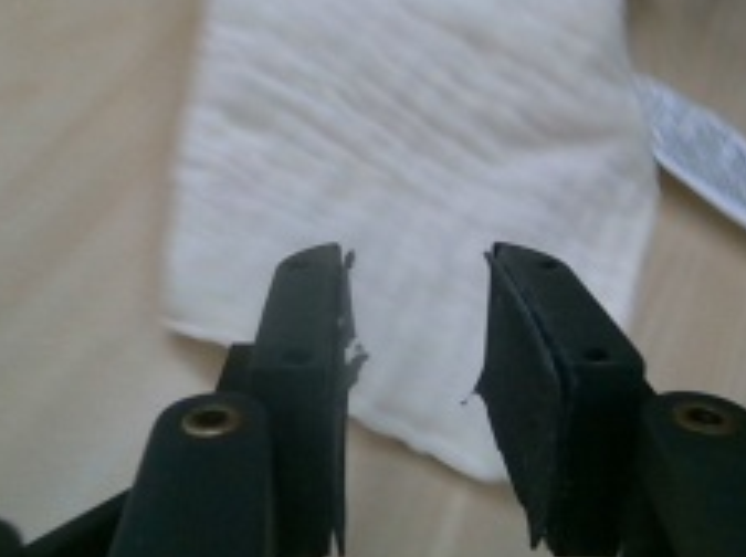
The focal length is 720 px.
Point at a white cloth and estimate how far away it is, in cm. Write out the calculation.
Pixel: (412, 130)
Edges: (183, 130), (654, 190)
Span in pixels = sqrt((654 - 183)^2 + (190 - 130)^2) = 475 px
Real span: about 14.5 cm
Depth = focal length * real span / span in pixels = 720 * 14.5 / 475 = 22.0 cm
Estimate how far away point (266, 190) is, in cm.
20.1
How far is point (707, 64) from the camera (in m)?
0.27
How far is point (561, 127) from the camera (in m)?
0.23
